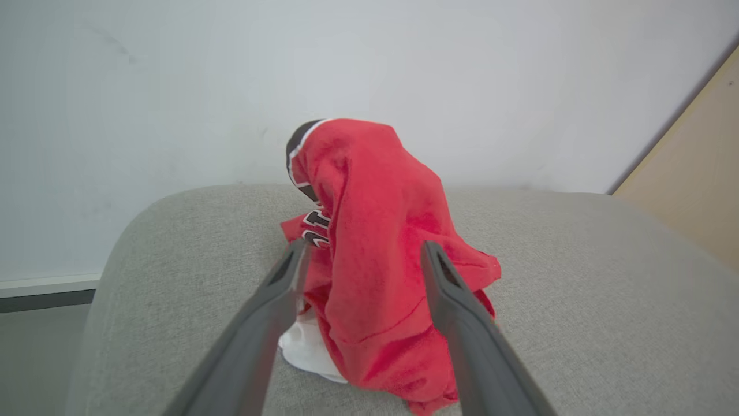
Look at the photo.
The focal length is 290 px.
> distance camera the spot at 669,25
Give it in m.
0.526 m
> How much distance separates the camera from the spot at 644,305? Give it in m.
0.269 m
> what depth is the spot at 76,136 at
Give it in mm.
326 mm
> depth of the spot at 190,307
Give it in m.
0.190 m
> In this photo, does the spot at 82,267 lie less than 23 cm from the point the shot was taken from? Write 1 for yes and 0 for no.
0
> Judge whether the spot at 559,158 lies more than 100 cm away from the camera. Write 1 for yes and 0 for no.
0
